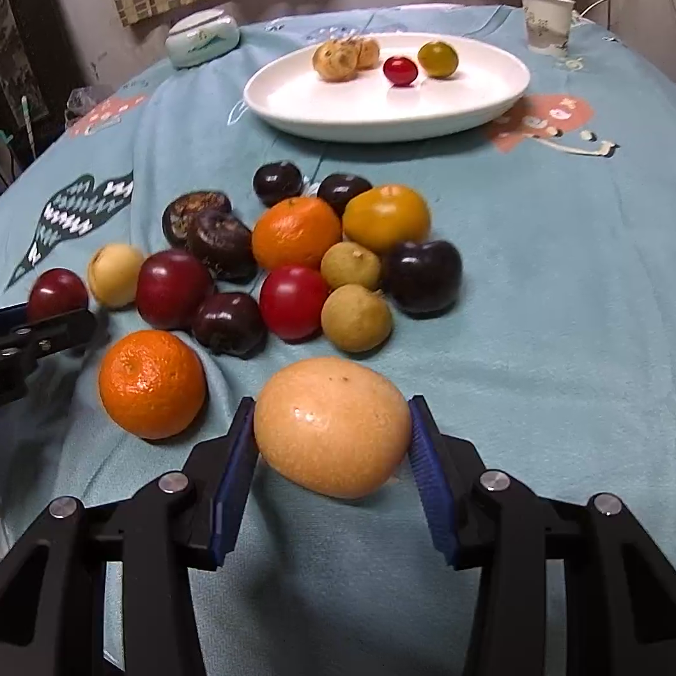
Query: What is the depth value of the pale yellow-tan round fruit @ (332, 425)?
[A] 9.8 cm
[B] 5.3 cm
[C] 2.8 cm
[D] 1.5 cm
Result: [A] 9.8 cm
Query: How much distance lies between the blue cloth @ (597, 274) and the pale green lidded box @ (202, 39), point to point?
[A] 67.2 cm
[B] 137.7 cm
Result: [A] 67.2 cm
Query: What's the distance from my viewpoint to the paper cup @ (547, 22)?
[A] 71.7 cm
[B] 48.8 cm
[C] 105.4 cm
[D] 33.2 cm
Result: [D] 33.2 cm
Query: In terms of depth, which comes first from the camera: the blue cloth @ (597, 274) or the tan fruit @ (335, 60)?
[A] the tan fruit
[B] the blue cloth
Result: [B] the blue cloth
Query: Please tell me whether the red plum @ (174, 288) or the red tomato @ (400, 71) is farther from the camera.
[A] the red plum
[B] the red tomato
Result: [B] the red tomato
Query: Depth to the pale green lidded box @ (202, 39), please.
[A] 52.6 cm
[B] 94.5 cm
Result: [A] 52.6 cm
